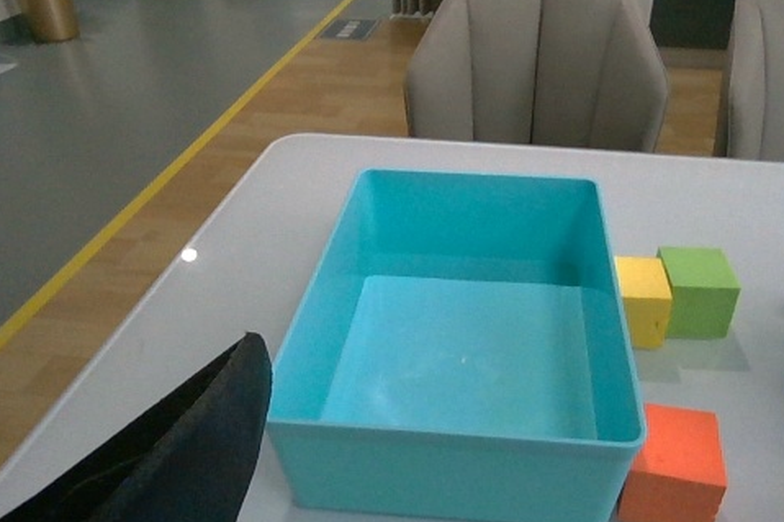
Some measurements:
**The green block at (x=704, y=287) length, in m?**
roughly 0.083 m

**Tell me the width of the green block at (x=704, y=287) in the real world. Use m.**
roughly 0.057 m

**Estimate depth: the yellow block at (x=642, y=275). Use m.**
roughly 0.580 m

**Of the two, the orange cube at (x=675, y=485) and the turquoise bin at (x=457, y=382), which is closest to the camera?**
the orange cube

